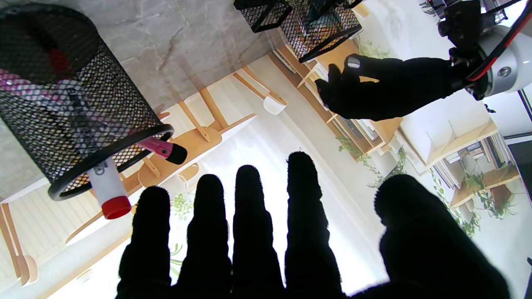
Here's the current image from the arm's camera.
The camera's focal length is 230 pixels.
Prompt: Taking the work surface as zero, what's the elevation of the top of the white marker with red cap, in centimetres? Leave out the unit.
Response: 12.7

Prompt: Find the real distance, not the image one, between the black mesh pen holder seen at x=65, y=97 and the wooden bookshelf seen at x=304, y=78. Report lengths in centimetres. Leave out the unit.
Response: 50.1

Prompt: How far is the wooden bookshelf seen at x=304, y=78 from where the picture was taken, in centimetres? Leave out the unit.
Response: 56.1

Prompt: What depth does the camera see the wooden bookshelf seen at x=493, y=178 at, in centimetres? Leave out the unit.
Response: 78.1

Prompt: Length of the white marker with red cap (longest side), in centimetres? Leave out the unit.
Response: 3.2

